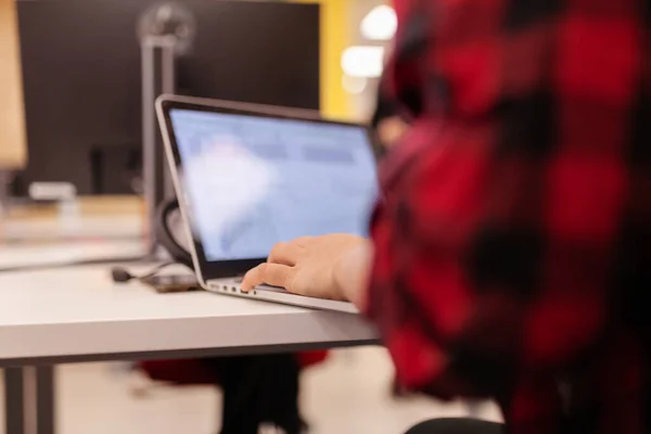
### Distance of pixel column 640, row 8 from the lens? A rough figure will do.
0.8 m

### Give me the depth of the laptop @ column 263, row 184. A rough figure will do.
1.3 m

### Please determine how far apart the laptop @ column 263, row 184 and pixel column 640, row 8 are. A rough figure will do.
0.6 m

